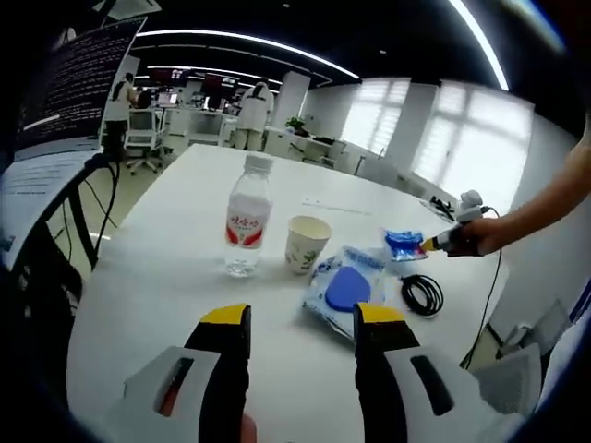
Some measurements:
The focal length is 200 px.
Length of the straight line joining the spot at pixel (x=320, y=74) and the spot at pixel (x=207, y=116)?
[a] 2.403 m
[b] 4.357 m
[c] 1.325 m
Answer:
b
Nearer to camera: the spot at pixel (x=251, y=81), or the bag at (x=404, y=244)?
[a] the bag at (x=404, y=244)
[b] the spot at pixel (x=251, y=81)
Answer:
a
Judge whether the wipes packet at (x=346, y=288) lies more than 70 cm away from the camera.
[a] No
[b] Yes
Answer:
a
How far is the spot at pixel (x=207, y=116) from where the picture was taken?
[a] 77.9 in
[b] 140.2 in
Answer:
a
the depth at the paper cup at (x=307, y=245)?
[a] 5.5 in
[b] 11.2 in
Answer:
b
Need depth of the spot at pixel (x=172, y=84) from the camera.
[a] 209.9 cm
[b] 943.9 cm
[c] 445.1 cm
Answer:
a
